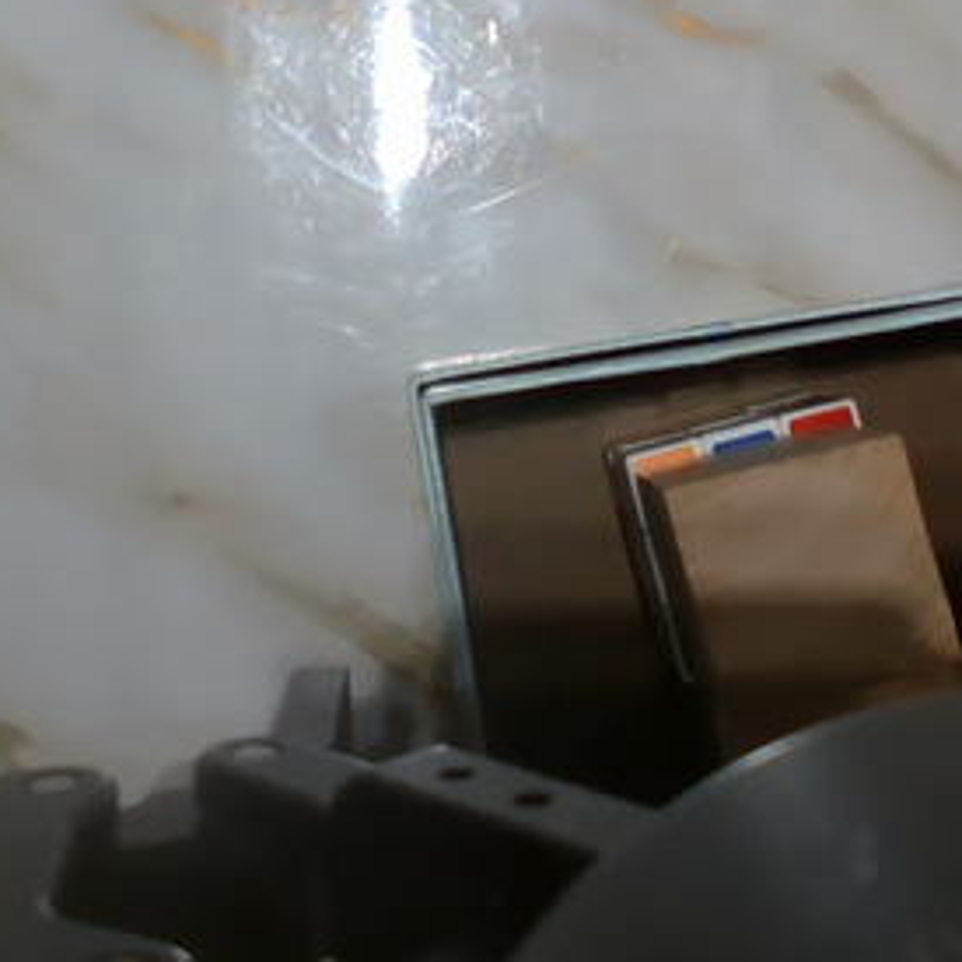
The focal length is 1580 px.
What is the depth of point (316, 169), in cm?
42.7
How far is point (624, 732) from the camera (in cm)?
42.7
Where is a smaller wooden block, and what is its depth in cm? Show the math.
Location: (795, 529)
Opposite edges: (693, 616), (927, 546)
Size in pixels = sqrt((927 - 693)**2 + (616 - 546)**2) = 244 px
Real size ~ 5.0 cm
Distance from the camera = focal length * real size / size in pixels = 1580 * 5.0 / 244 = 32.4 cm
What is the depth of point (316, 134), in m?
0.43
